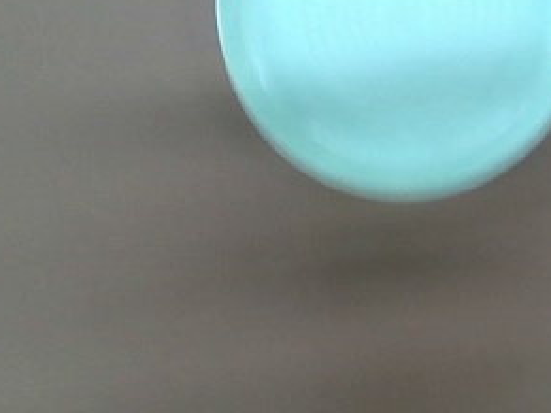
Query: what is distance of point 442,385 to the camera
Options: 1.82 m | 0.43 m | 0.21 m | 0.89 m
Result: 0.43 m
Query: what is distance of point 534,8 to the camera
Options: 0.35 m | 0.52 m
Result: 0.35 m
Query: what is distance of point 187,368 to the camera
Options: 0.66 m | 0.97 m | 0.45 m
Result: 0.45 m
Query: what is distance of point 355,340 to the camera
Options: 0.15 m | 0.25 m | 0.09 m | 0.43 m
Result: 0.43 m
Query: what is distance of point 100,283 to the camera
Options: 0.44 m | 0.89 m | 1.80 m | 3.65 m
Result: 0.44 m
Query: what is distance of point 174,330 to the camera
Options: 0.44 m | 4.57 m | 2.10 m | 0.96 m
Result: 0.44 m
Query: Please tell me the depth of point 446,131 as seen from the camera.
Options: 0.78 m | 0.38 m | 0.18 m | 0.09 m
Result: 0.38 m
